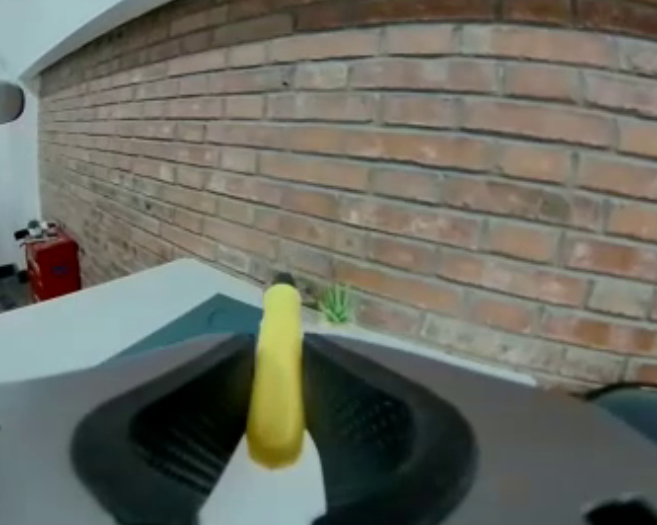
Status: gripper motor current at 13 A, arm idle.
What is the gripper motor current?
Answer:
The gripper motor current is 13 A.
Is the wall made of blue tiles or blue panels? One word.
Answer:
Brick
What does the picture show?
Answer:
A gripper holds an object with a yellow handle in front of a white surface, with a green plant and a brick wall behind it.
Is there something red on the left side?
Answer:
Yes, a red box-like object.
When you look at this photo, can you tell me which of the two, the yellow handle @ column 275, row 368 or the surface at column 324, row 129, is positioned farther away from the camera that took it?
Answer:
The surface at column 324, row 129
